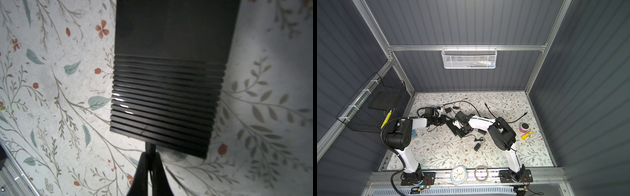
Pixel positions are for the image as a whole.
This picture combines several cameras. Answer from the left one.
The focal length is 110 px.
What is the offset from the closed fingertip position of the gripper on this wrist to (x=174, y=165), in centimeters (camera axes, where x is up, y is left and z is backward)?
(-1.1, -2.3, -0.8)

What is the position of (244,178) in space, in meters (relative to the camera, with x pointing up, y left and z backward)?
(-0.061, -0.074, -0.086)

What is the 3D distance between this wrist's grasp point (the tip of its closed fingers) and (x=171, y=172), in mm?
29

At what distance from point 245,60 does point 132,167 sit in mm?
133

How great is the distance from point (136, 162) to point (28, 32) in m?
0.19

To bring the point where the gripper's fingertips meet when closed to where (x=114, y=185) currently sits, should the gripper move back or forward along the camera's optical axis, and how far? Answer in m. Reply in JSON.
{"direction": "forward", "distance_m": 0.035}

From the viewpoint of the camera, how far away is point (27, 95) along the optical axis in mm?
149

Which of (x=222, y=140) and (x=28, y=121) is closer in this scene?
(x=222, y=140)

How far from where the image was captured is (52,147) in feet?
0.50

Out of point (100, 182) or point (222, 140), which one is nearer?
point (222, 140)

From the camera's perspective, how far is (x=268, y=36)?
6.8cm

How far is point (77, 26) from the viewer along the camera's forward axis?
0.355 ft

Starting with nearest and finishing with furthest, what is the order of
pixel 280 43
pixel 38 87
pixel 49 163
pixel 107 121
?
pixel 280 43 < pixel 107 121 < pixel 38 87 < pixel 49 163

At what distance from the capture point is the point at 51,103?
13.7cm

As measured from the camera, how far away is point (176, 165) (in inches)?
4.00

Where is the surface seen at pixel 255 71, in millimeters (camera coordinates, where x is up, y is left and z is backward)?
(15, -70, -73)

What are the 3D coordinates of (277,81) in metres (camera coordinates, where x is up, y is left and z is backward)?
(0.008, -0.082, -0.071)

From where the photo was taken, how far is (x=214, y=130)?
8.7cm

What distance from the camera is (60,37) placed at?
0.381 ft

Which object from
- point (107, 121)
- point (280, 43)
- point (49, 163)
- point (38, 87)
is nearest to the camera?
point (280, 43)

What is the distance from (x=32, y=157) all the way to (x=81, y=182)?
9.8cm

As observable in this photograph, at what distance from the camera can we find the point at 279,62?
0.227 feet

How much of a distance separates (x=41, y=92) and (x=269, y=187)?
9.65 inches

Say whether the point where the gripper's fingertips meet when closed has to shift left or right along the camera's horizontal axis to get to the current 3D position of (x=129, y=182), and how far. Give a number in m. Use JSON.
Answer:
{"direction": "left", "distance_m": 0.023}

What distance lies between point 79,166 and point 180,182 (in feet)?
0.41

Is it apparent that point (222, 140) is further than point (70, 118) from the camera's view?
No

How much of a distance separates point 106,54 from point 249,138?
0.13m
